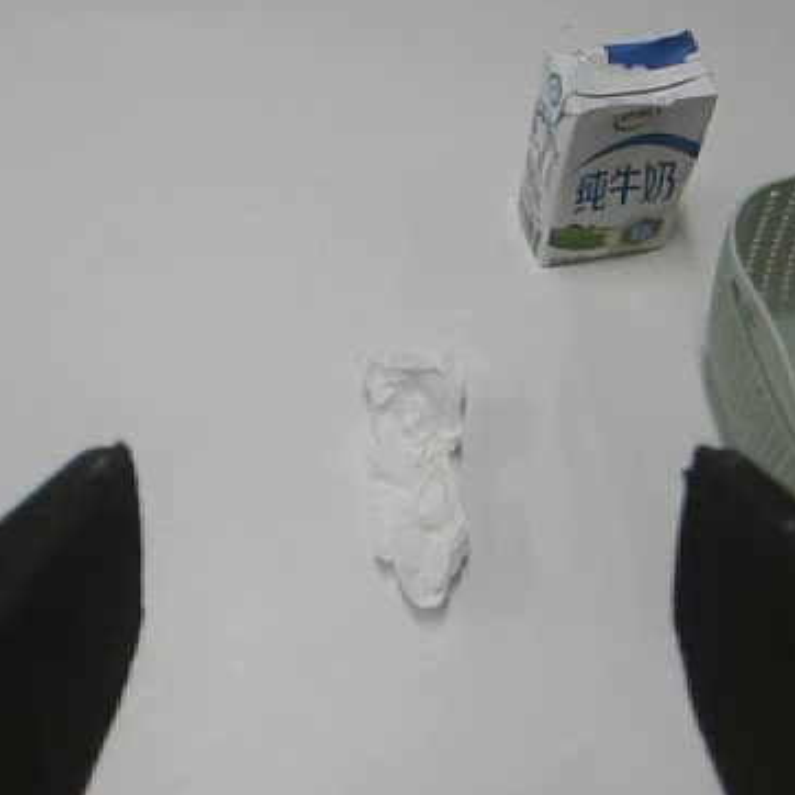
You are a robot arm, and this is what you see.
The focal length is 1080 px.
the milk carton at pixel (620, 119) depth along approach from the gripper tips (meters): 0.327
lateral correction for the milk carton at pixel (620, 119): right
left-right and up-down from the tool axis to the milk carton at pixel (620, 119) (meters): 0.091 to the right, 0.040 down
